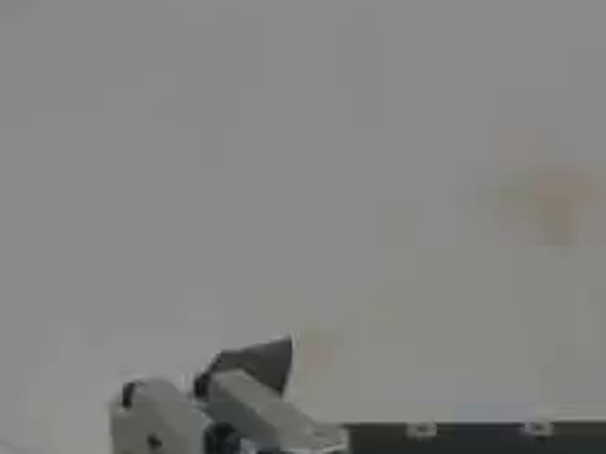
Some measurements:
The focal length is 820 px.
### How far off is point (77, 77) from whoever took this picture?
roughly 0.655 m

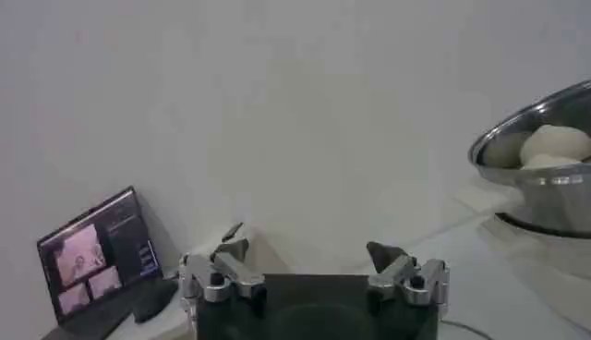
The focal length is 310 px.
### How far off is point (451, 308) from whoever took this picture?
roughly 0.488 m

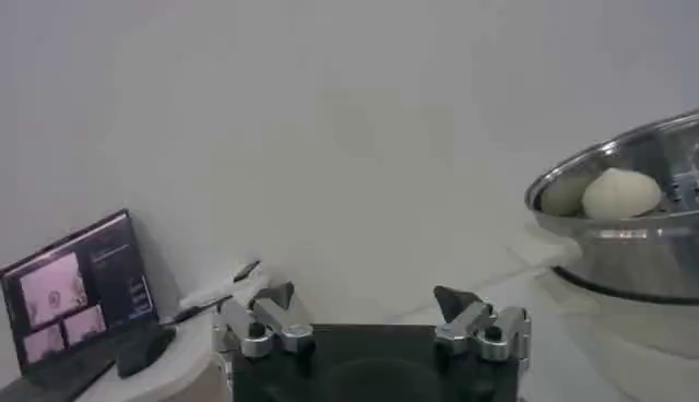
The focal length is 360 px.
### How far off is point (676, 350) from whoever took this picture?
roughly 0.295 m

